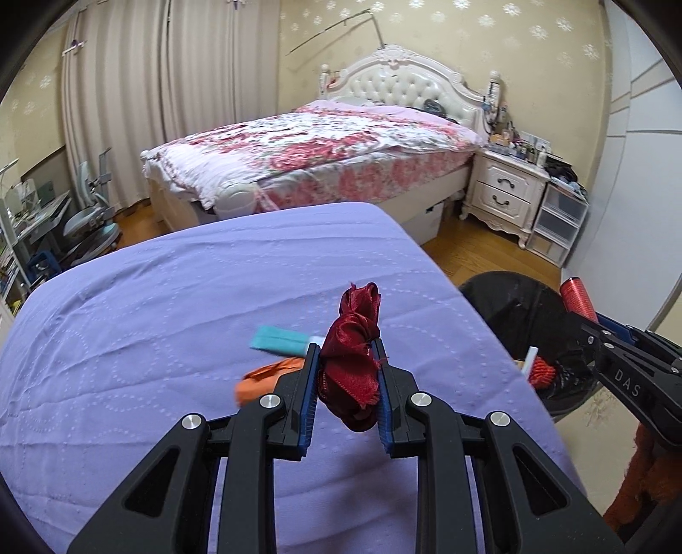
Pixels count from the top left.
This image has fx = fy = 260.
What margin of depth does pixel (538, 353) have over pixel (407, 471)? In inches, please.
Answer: 9.9 in.
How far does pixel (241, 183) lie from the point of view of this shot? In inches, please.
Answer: 18.9 in.
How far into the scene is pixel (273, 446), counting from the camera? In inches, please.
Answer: 2.5 in.
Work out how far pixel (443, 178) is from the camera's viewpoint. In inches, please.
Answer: 50.8 in.
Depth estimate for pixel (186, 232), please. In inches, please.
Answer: 13.4 in.
